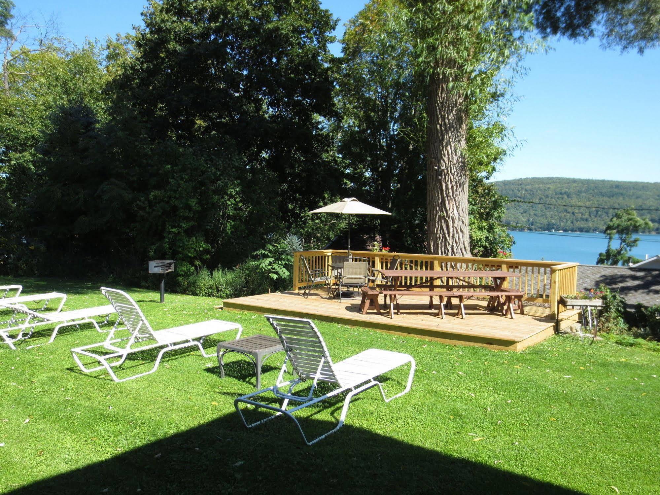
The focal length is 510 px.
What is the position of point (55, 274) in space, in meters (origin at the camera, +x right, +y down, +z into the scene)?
(-8.89, 0.89, 16.50)

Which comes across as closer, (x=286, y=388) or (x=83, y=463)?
(x=83, y=463)

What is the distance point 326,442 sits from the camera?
3.86 meters

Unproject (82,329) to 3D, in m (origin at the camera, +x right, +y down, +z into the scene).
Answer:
(-3.85, 1.27, 7.90)

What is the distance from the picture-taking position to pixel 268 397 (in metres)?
4.84

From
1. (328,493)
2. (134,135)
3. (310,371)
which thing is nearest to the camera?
(328,493)

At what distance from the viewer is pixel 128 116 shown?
1572 cm

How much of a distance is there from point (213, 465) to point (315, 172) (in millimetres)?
17269

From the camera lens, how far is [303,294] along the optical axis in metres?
11.5

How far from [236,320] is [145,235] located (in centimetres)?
770

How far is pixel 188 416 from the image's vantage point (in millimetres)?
4316

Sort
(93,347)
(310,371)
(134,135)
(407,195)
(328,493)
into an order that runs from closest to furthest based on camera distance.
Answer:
(328,493), (310,371), (93,347), (134,135), (407,195)

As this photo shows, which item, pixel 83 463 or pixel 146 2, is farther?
pixel 146 2

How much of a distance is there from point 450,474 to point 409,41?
1273 centimetres

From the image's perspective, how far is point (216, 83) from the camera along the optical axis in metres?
19.4

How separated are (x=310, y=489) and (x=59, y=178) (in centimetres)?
1562

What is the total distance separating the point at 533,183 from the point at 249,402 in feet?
148

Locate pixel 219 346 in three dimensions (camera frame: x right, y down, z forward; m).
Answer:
(-1.20, 1.07, 5.48)

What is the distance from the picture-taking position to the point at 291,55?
18.7 m

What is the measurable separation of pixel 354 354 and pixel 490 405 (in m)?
2.24

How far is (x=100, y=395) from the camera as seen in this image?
4.84 m

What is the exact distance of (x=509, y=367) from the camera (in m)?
6.16

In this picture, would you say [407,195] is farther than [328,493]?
Yes
